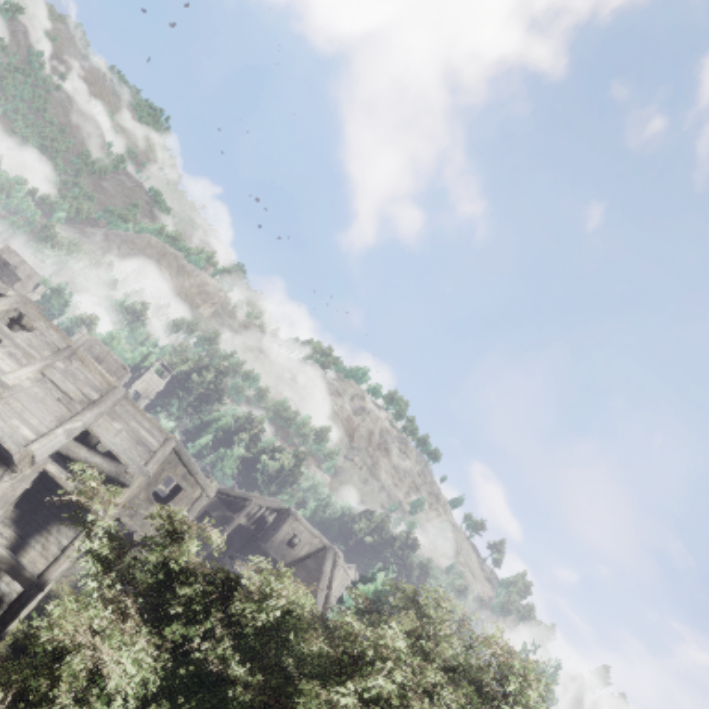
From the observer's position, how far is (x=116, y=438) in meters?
17.9

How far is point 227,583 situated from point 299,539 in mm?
30468

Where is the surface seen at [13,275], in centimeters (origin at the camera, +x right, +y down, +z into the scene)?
(-2993, -664, 5067)

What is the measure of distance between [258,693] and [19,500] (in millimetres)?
13533

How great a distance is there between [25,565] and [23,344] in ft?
22.0

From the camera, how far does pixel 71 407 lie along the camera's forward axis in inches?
674

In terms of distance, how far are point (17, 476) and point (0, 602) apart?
6.38 metres

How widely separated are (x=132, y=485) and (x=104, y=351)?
34725 mm

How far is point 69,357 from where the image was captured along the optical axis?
1914 centimetres

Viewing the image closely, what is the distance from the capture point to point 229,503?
46218 mm

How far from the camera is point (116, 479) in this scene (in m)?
17.4

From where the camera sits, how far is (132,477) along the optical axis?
17.2 m

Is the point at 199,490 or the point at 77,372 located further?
the point at 199,490

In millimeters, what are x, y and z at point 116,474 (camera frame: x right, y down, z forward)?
(-7303, 3749, 17368)

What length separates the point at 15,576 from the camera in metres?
16.0

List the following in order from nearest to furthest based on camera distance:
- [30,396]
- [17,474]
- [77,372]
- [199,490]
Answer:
[17,474]
[30,396]
[77,372]
[199,490]

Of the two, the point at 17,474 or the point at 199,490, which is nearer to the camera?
the point at 17,474

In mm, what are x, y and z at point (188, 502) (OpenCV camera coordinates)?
(-5900, 5339, 20248)

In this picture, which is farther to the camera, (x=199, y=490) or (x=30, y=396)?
(x=199, y=490)

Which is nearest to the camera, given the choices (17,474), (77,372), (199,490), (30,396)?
(17,474)

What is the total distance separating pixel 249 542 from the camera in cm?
4085

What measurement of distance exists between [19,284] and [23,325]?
6531 centimetres

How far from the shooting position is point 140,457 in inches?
714
